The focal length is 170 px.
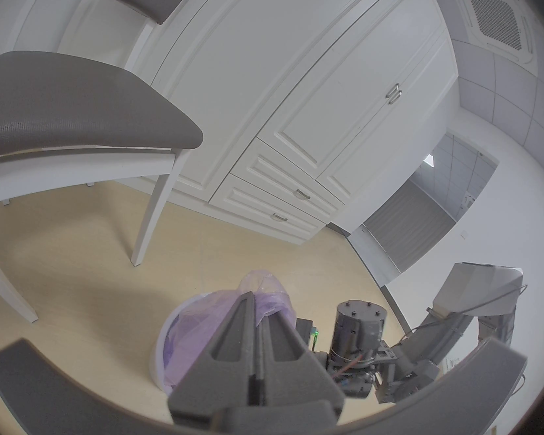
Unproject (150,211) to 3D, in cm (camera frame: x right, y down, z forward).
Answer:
(-25.7, -1.1, 30.8)

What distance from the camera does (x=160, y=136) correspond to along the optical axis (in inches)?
6.67

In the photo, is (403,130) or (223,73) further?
(403,130)

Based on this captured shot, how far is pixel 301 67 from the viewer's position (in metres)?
0.455

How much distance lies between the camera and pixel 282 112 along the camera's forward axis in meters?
0.557

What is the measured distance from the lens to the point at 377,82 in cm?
55.2

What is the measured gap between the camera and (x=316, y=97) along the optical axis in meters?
0.548

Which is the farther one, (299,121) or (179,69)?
(299,121)

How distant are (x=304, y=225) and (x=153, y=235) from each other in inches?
33.60

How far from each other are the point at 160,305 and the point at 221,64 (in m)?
0.729

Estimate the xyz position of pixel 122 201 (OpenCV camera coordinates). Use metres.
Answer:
(-0.557, -0.055, 0.496)

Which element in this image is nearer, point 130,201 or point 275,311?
point 275,311

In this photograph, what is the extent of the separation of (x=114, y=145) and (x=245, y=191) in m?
0.643

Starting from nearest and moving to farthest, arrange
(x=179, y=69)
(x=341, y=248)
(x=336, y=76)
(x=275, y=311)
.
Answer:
(x=275, y=311) < (x=179, y=69) < (x=336, y=76) < (x=341, y=248)

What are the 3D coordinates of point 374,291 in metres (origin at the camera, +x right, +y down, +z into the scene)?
(1.221, 0.876, 1.793)

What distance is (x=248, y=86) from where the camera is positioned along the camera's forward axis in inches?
18.00

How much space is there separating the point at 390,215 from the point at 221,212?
6.452m

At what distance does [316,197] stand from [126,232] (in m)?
0.893

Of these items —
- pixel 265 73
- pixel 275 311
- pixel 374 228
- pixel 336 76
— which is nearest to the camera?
pixel 275 311

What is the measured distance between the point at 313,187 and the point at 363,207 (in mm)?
1759

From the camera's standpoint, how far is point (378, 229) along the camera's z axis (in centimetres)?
535.0

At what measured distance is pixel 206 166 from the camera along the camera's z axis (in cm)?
61.2

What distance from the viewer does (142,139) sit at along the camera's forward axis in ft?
0.484
